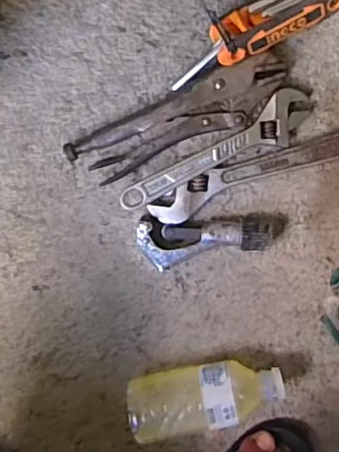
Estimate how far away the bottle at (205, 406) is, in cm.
56.4
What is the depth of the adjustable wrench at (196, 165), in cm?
54.1
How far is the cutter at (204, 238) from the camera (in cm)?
55.3
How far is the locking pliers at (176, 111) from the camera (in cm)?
53.6
